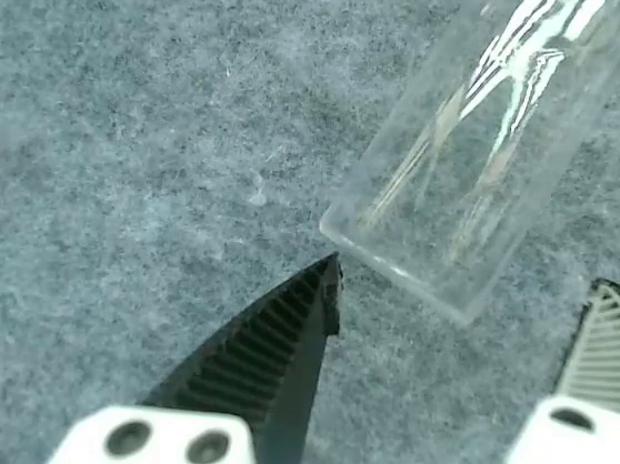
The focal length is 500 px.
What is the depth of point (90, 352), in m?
0.138
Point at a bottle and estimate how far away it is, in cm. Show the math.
Pixel: (436, 208)
Opposite edges: (431, 54), (578, 144)
Apparent size = sqrt((578 - 431)^2 + (144 - 54)^2) = 172 px
Real size: about 4.8 cm
Depth = focal length * real size / apparent size = 500 * 4.8 / 172 = 14.0 cm
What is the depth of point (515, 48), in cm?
14.2
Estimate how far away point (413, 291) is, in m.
0.136
